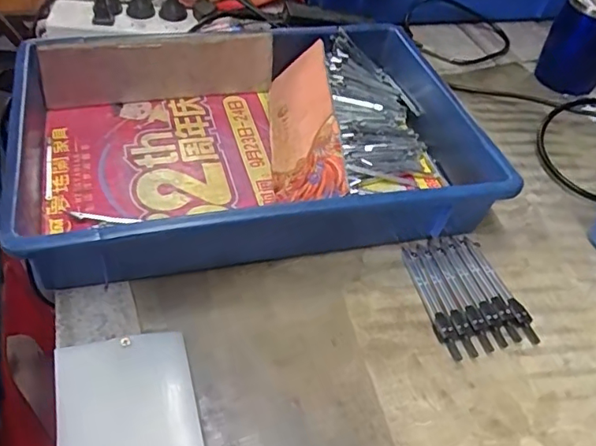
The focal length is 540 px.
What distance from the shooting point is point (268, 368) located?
0.41m

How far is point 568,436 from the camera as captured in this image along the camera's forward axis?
0.41m

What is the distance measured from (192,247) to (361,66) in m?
0.32

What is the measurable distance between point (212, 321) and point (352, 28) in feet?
1.20

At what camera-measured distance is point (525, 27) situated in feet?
2.61

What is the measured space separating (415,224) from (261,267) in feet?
0.47

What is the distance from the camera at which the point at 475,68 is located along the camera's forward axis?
0.72 m

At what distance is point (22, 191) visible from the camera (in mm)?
477

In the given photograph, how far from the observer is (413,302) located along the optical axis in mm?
473

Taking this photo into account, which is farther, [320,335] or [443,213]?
[443,213]

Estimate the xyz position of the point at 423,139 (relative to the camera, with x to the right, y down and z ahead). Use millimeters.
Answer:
(135, -91, 595)

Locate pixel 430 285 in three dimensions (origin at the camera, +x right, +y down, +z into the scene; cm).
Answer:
(11.5, 5.5, 48.1)

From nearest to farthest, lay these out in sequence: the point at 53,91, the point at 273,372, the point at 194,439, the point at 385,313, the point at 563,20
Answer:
the point at 194,439
the point at 273,372
the point at 385,313
the point at 53,91
the point at 563,20

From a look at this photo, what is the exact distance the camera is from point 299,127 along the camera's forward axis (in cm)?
53.5

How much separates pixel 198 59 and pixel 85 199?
0.610 feet

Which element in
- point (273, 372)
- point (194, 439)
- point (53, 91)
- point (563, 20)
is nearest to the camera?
point (194, 439)

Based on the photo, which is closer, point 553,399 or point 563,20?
point 553,399

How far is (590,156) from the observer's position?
0.63 meters

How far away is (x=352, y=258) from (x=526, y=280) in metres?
0.16

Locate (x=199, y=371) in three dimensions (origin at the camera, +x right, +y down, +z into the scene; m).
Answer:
(-0.074, 0.110, 0.397)

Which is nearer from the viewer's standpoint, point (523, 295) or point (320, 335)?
point (320, 335)

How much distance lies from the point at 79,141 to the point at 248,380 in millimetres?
302

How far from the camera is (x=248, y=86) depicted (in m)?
0.61
